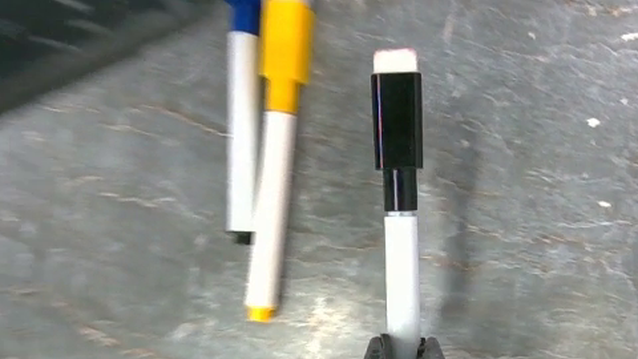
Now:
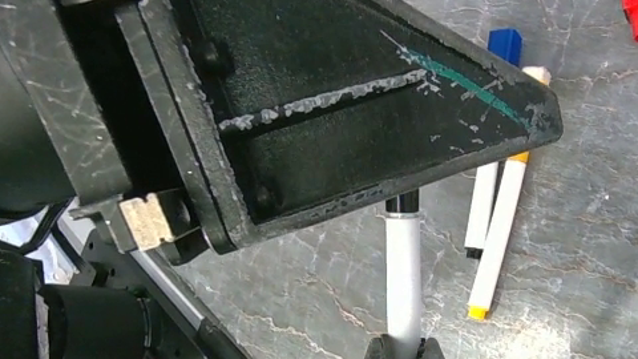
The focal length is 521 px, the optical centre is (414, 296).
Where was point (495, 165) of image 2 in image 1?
[253, 117]
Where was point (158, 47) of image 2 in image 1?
out of view
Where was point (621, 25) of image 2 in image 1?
out of view
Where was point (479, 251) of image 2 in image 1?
[248, 235]
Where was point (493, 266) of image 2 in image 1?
[270, 251]
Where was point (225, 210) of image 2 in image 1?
out of view
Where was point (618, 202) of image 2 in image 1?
hidden
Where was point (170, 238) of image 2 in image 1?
moved
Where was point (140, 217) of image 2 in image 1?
out of view
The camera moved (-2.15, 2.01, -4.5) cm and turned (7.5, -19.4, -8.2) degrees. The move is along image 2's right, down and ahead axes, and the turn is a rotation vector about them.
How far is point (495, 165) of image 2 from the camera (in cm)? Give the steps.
Same point in image 1: (253, 117)
Lens distortion: small
With the camera's turn undone = (253, 117) rotated by (-7.5, 19.4, 8.2) degrees = (457, 188)
Parallax in x = 457 - 495 = -38 px
Pixels from centre = 457 - 414 = 43 px
Depth = (focal length * move right - pixels from centre * move ahead) / parallax = (521 * (-2.15) - 43 * (-4.5)) / (-38) = (-1120.15 - (-193.5)) / (-38) = -926.65 / (-38) = 24.4 cm
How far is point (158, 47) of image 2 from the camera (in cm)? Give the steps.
Same point in image 1: out of view, so can't triangulate
Estimated depth ~ 9.5 cm
